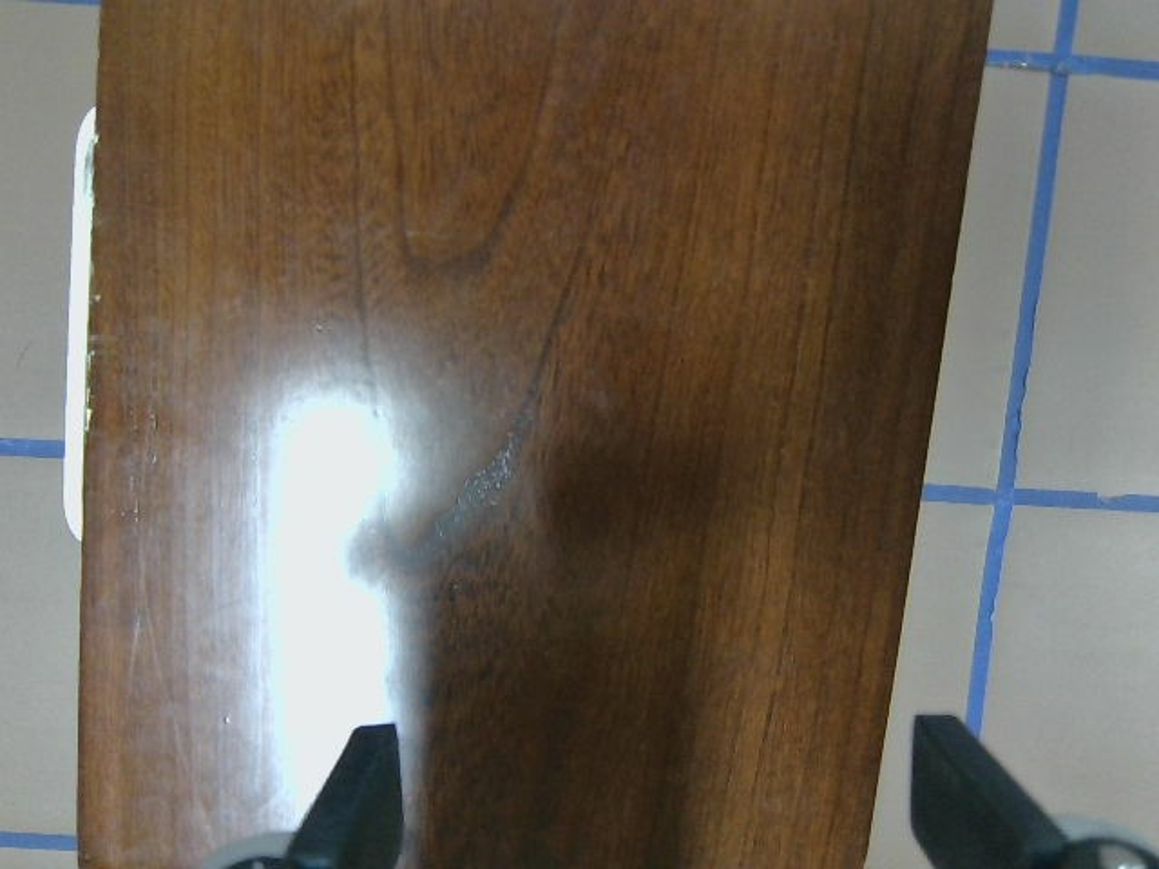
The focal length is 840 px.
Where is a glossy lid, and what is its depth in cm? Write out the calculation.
Pixel: (545, 417)
Endpoints: (87, 434), (928, 434)
Span in the image = 928 − 87 = 841 px
Actual span ≈ 25.5 cm
Depth = focal length × actual span / span in the image = 840 × 25.5 / 841 = 25.5 cm
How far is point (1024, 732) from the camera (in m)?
0.509
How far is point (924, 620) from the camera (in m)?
0.499
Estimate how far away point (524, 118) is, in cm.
24.4
